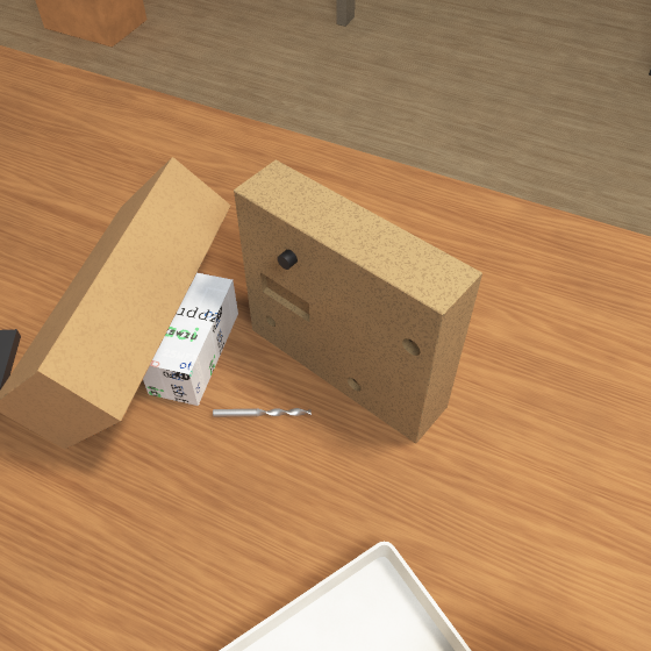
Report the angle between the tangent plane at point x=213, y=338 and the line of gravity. 1°.
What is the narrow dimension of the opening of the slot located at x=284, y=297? 0.7 inches.
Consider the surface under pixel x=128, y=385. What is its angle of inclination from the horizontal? 43°.
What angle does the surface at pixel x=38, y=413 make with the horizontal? 90°.
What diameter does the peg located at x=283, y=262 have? 0.4 inches.
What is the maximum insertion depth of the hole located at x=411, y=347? 0.2 inches.
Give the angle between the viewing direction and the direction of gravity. 39°.
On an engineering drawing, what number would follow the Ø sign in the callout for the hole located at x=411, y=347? 0.4 inches.
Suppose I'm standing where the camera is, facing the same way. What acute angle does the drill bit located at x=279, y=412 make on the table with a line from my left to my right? 1°.
